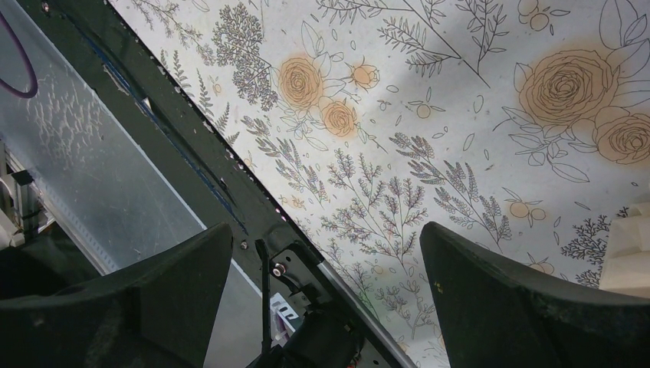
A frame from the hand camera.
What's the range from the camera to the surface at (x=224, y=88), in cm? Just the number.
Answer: 29.8
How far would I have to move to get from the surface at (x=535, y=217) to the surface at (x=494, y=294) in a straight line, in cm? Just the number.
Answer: 15.7
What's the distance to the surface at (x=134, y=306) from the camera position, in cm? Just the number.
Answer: 7.5
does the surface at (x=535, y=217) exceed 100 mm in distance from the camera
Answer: Yep
